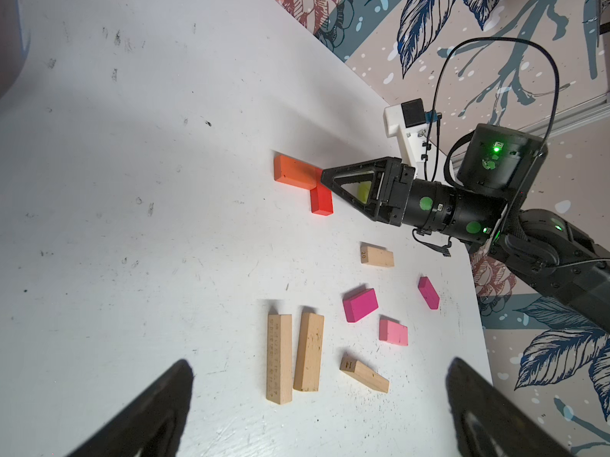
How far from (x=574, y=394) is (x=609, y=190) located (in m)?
0.457

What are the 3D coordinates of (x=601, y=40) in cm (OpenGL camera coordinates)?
(61.0, 36.2, -49.2)

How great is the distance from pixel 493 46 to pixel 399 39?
0.678ft

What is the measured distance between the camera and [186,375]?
3.72 inches

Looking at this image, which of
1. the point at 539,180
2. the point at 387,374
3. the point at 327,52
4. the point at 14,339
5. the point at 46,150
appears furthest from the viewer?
the point at 539,180

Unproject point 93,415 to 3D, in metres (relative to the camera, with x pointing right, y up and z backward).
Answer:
(-0.142, -0.118, -0.185)

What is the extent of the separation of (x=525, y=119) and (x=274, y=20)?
743 mm

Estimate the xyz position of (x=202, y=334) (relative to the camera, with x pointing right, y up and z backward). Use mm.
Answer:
(-91, -89, -239)

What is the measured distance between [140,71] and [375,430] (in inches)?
19.00

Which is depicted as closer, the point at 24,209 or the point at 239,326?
the point at 24,209

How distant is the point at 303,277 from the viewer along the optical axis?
0.326 m

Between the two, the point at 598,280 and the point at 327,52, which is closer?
the point at 598,280

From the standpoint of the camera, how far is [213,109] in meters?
0.293

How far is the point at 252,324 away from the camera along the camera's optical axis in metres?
0.272

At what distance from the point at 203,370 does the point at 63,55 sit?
269mm

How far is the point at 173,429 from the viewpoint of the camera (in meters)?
0.087

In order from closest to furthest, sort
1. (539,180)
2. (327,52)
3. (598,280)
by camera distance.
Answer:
(598,280) < (327,52) < (539,180)

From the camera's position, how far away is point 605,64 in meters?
0.536

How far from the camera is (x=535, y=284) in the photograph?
0.260 metres

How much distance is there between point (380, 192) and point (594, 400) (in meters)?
0.737

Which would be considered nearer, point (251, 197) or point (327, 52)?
point (251, 197)

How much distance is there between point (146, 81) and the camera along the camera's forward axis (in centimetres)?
25.3

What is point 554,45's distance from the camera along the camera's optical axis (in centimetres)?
50.8
